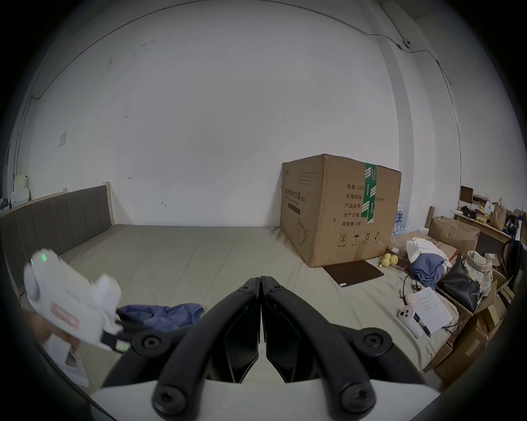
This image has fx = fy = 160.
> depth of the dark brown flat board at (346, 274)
23 in
